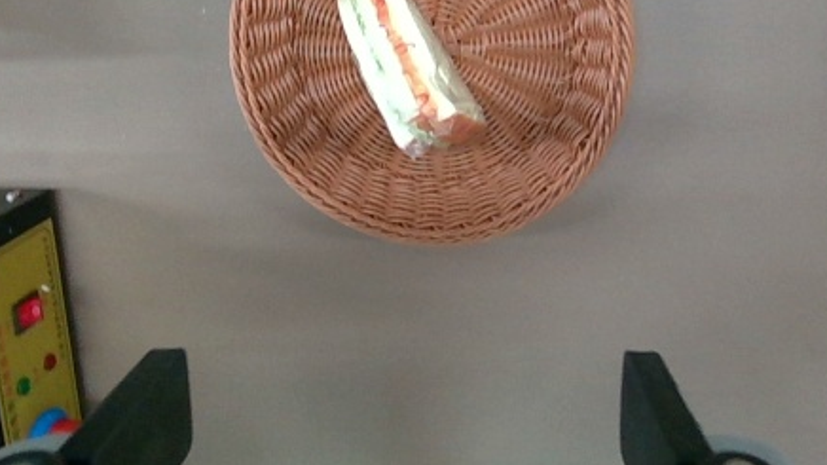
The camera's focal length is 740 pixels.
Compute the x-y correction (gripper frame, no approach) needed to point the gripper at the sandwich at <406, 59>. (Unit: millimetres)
25 millimetres to the left and 41 millimetres up

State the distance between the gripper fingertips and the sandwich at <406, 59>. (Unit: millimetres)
340 millimetres

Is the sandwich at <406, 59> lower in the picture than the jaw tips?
no

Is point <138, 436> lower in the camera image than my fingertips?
yes

